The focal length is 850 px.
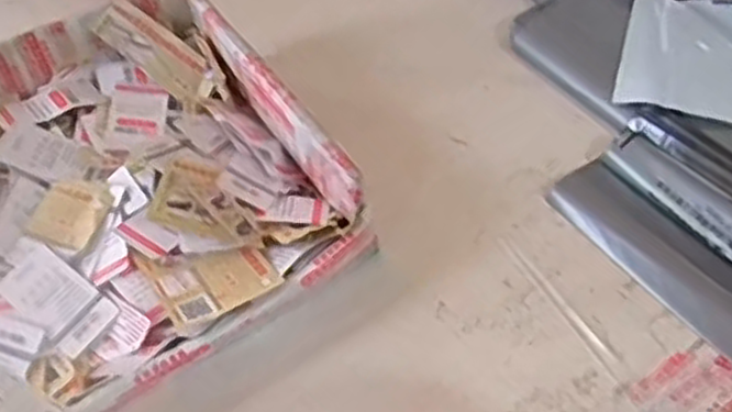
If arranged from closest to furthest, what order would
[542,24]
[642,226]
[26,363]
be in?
[26,363] → [642,226] → [542,24]

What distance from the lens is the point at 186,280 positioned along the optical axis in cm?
71.0

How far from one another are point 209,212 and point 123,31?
0.24 metres

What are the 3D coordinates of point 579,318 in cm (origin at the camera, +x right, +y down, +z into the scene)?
(19.6, 10.2, 77.8)

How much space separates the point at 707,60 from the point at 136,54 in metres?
0.62

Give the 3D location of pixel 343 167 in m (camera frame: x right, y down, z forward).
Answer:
(-0.019, -0.034, 0.734)

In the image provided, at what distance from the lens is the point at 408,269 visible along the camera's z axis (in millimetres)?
813

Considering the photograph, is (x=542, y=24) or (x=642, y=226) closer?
(x=642, y=226)

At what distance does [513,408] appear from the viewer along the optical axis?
0.73m

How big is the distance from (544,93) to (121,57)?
46.0cm

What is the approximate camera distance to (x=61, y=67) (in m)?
0.86

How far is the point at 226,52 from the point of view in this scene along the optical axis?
33.00 inches

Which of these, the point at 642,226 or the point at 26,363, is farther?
the point at 642,226

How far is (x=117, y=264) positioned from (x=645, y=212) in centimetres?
50.5

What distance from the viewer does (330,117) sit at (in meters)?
0.91

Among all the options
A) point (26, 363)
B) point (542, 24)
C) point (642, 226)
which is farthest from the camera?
point (542, 24)

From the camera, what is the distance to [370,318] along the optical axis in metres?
0.78

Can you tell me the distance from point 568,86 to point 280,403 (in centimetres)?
47.5

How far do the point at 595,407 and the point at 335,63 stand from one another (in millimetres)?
474

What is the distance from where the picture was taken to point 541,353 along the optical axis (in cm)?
76.1

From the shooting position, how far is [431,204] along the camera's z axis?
2.822 feet

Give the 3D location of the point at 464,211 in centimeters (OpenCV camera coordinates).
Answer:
(9.9, 0.5, 85.6)

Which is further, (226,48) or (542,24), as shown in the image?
(542,24)
